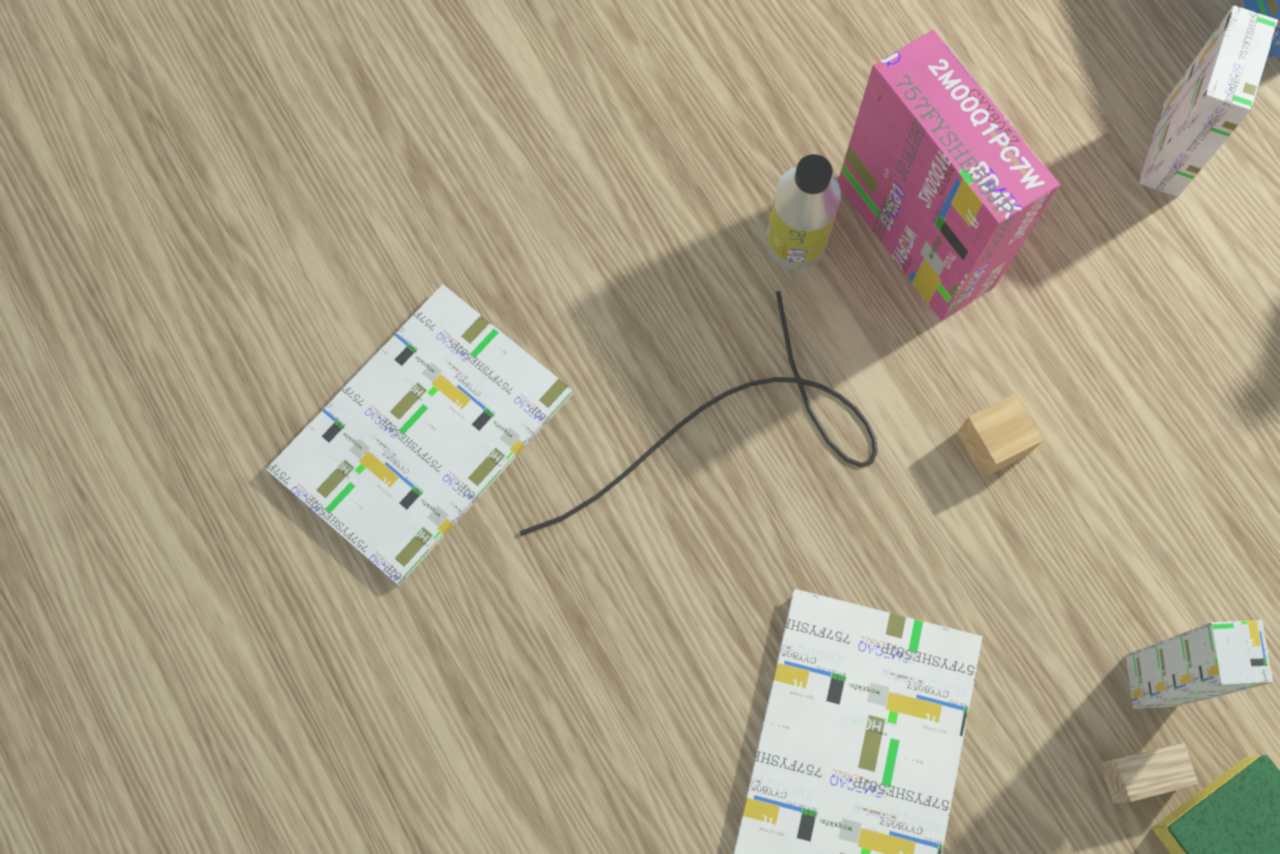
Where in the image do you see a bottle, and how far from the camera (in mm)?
[803,213], 1161 mm

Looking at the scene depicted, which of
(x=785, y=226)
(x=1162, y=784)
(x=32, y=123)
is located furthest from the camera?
(x=32, y=123)

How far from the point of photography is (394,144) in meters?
1.30

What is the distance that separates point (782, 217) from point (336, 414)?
1.378 feet

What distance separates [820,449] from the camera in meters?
1.21

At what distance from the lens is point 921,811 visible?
1.11 meters

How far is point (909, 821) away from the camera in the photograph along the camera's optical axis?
1.11 meters

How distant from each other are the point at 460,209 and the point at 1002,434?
0.52 m

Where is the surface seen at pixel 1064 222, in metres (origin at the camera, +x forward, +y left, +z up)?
(1.276, -0.389, 0.187)

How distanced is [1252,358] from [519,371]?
65.1cm

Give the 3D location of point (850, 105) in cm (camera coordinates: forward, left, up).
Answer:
(131.0, -19.8, 30.3)

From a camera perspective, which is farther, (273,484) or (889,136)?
(273,484)

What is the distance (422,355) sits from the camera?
122.5cm

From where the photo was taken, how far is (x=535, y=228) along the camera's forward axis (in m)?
1.27

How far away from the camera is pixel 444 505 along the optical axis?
1.19 meters

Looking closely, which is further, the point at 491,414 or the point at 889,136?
the point at 491,414

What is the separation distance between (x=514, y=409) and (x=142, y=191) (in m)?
0.41

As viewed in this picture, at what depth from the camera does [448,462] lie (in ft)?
3.93
